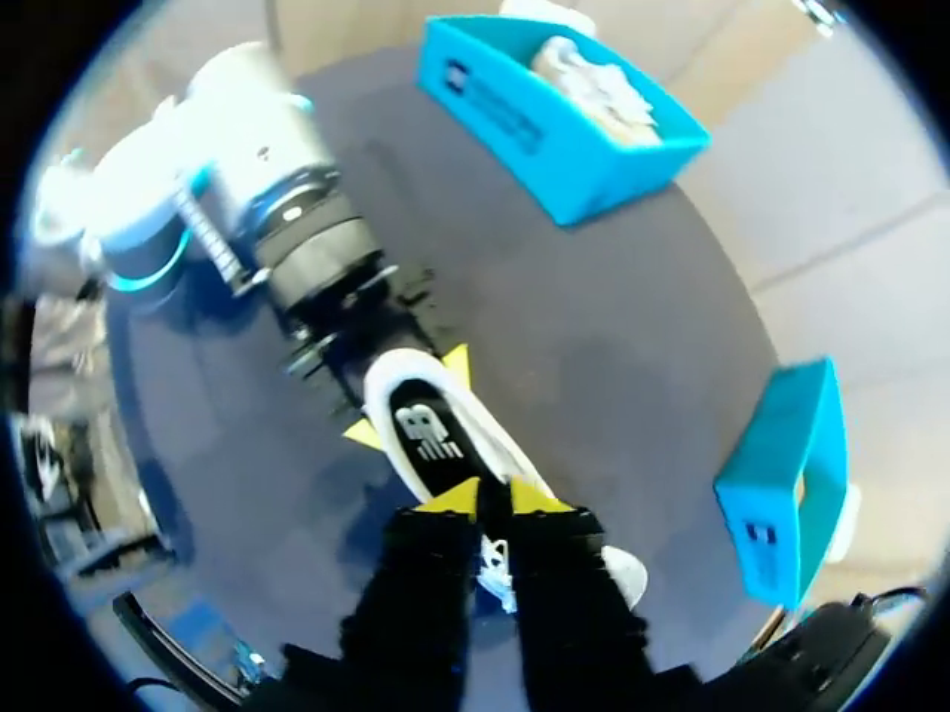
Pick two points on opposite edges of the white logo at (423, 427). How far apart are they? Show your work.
Real size ≈ 4.8 cm
Opposite edges: (410, 407), (443, 458)
Apparent size = √((443 - 410)² + (458 - 407)²) = 61 px
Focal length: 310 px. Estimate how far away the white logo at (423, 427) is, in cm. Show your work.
Distance from the camera = focal length × real size / apparent size = 310 × 4.8 / 61 = 24.4 cm
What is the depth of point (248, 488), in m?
0.22
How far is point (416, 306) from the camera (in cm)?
22.7
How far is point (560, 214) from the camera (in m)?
0.34
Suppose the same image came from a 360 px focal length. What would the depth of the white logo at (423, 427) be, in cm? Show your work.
Distance from the camera = focal length × real size / apparent size = 360 × 4.8 / 61 = 28.3 cm
